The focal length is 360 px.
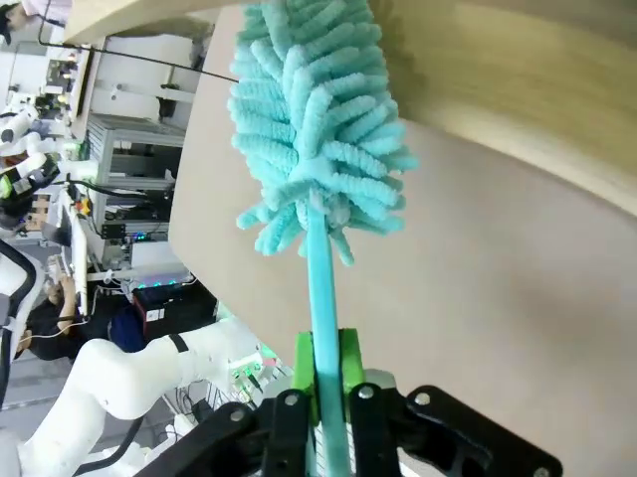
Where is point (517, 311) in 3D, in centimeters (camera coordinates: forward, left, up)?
(32.9, -21.0, -6.4)

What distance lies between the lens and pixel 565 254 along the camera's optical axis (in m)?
0.287

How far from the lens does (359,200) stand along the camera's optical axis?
15.2cm

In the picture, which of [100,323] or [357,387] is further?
[100,323]

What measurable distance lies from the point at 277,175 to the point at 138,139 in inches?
77.30

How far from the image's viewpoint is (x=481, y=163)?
1.150ft

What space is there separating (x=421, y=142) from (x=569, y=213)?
0.192 metres

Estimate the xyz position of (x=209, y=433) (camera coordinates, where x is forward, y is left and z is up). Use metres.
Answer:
(0.090, 0.029, -0.051)

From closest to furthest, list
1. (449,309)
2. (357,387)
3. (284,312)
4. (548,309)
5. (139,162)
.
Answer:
1. (357,387)
2. (548,309)
3. (449,309)
4. (284,312)
5. (139,162)

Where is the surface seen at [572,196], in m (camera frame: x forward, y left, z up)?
(0.277, -0.244, 0.050)

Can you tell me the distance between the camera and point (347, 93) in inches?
5.91

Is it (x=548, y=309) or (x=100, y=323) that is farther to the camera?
(x=100, y=323)

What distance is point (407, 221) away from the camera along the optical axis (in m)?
0.431

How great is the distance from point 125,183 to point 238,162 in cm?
150.0

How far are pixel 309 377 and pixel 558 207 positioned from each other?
30.4 centimetres

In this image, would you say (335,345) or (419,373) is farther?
(419,373)

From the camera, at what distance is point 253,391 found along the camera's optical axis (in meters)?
0.769

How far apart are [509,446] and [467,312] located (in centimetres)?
32.7

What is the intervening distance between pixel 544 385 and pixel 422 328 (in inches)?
6.53

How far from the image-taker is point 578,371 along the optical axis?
275mm

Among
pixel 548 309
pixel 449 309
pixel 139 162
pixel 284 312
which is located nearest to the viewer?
pixel 548 309

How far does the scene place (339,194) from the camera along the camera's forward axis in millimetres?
151

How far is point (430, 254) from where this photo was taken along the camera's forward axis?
1.343 feet
